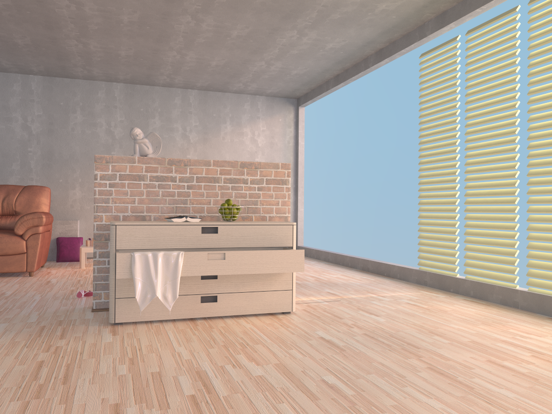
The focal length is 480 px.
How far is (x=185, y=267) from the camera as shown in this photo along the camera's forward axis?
2748 mm

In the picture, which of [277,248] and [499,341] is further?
[277,248]

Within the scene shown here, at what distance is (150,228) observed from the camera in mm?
2889

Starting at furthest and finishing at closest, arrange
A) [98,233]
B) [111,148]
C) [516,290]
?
[111,148] > [516,290] > [98,233]

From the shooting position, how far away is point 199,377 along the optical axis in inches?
77.9

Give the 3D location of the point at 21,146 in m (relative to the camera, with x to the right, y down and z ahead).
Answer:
(-3.38, -0.80, 6.34)

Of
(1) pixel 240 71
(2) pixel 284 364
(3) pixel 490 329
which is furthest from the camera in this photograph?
(1) pixel 240 71

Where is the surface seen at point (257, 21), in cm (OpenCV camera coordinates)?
(-17, -175, 449)

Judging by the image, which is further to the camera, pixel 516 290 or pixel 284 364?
pixel 516 290

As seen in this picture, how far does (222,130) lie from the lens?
7222 mm

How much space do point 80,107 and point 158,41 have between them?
2141 mm

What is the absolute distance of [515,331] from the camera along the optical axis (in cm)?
279

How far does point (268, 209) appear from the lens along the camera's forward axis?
3.61 m

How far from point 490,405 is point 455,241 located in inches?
100

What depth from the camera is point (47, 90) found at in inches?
254

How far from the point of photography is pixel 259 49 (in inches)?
208

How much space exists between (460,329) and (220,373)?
60.6 inches

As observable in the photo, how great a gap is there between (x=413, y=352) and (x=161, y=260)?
1428mm

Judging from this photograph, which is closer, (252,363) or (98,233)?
(252,363)

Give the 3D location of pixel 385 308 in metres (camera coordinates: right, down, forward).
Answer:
(0.78, 0.72, 3.43)

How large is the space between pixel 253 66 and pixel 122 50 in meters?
1.54

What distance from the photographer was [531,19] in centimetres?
340

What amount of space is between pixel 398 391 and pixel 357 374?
0.23 m
